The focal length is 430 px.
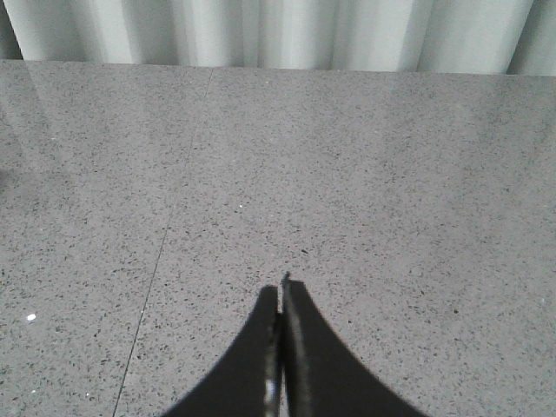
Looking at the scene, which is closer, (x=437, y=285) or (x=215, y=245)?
(x=437, y=285)

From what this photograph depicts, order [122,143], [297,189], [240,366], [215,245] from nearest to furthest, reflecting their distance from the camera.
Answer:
1. [240,366]
2. [215,245]
3. [297,189]
4. [122,143]

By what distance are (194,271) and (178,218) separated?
65 millimetres

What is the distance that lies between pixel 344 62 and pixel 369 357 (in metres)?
0.48

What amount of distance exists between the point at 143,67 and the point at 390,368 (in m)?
0.53

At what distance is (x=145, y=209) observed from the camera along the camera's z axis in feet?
1.32

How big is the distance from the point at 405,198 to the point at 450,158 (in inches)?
3.78

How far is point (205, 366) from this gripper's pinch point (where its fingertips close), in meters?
0.20

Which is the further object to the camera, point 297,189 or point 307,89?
point 307,89

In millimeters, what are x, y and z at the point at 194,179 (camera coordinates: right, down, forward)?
(-83, -20, 440)

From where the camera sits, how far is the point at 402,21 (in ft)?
1.96

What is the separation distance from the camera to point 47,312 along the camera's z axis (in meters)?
0.32

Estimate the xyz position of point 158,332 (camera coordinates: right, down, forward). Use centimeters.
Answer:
(-8.4, 9.6, 30.8)

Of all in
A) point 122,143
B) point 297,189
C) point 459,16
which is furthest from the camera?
point 459,16

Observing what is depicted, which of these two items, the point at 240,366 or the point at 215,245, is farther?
the point at 215,245

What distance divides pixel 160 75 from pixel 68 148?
0.644 feet

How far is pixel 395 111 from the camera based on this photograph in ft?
1.83

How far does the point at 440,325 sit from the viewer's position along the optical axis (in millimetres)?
320

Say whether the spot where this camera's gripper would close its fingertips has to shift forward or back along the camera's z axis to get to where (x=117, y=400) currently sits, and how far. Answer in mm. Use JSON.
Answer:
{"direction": "forward", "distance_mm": 156}

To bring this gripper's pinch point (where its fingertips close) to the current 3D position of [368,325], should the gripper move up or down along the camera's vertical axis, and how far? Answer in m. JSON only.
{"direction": "down", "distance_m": 0.062}

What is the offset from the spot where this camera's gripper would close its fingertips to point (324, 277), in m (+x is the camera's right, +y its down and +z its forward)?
(0.037, 0.033, 0.233)

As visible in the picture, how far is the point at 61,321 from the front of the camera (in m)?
0.31

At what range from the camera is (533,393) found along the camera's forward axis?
0.930 feet

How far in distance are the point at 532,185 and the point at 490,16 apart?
29.0 centimetres

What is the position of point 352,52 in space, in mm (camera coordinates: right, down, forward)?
(116, -220, 648)

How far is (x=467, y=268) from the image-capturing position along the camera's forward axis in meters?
0.36

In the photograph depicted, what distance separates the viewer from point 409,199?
427mm
